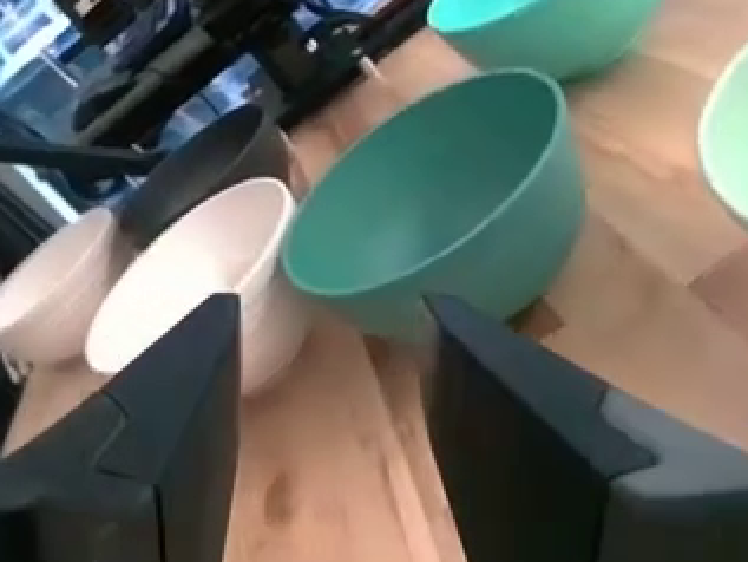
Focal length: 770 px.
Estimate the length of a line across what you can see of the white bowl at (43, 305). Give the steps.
Physical size ~ 15.1 cm
Edge pixels: (19, 358), (93, 210)
Apparent size = sqrt((93 - 19)**2 + (358 - 210)**2) = 165 px
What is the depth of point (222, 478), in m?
0.09
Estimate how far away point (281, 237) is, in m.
0.40
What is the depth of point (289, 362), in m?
0.44
